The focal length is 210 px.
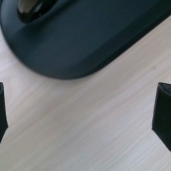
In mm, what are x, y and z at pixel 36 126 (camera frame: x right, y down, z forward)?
(-61, 50, 260)

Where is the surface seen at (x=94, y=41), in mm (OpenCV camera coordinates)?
(11, -56, 280)

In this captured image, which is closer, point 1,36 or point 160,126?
point 160,126

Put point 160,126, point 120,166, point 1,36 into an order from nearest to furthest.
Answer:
point 160,126, point 1,36, point 120,166

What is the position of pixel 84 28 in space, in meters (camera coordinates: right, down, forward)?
(-0.002, -0.073, 0.275)

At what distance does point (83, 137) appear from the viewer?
281 mm

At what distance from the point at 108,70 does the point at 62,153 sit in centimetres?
12.3

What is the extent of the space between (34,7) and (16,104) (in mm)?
116

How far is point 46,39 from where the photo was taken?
0.259m

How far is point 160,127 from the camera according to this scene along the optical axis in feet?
0.325

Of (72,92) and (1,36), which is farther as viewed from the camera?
(72,92)

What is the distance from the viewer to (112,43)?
287 millimetres

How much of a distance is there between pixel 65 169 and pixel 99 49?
0.160m

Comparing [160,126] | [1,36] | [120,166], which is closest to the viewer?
[160,126]

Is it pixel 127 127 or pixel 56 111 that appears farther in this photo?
pixel 127 127

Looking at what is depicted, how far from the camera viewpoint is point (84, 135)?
281 mm

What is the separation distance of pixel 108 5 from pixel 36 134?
18.9 cm

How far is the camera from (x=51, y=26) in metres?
0.260

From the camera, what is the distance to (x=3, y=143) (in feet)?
0.813

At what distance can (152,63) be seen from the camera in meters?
0.310

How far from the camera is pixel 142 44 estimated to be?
30.4 centimetres

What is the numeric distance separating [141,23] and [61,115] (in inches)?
6.44

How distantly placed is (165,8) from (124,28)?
0.222 ft
